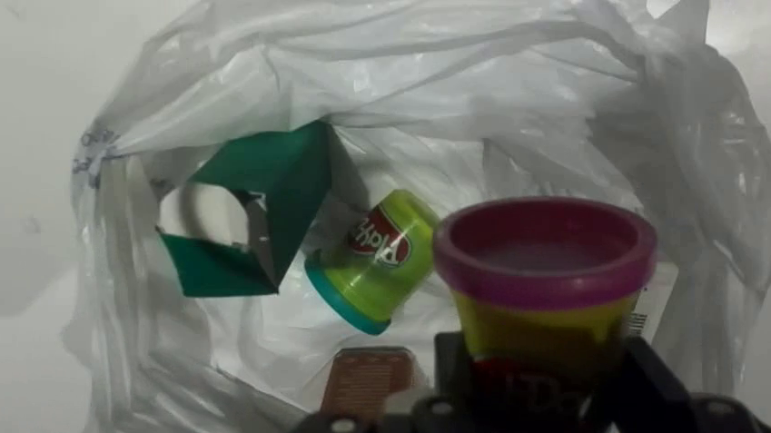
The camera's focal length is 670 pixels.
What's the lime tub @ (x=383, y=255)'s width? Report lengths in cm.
around 4.0 centimeters
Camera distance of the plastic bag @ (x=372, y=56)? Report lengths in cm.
around 25.4 centimeters
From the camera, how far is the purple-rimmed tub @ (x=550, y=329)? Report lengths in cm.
around 13.3 centimeters
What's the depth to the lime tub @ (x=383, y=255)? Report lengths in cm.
around 29.6 centimeters
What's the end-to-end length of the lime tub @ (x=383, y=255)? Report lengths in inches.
around 2.5 inches
